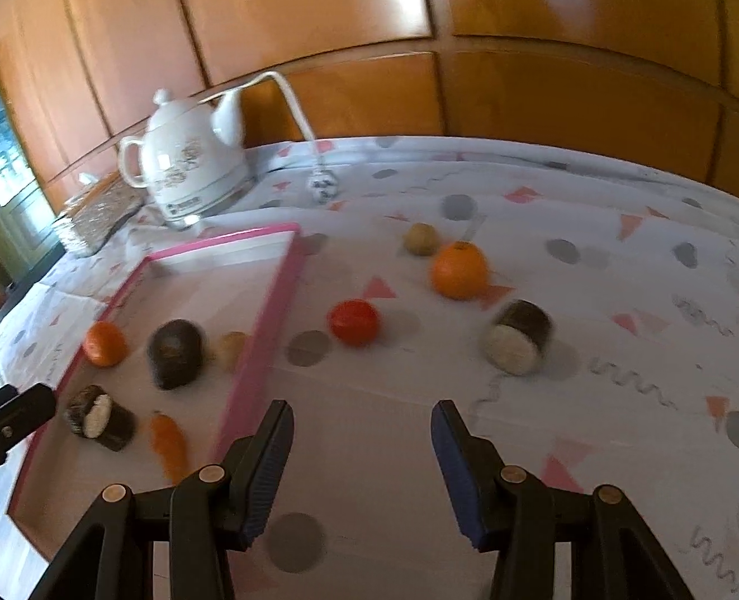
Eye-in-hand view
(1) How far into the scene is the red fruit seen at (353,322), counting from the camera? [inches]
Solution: 8.0
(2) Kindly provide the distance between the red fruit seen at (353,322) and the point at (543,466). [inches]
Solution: 5.3
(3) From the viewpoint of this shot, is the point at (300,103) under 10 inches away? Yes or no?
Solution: no
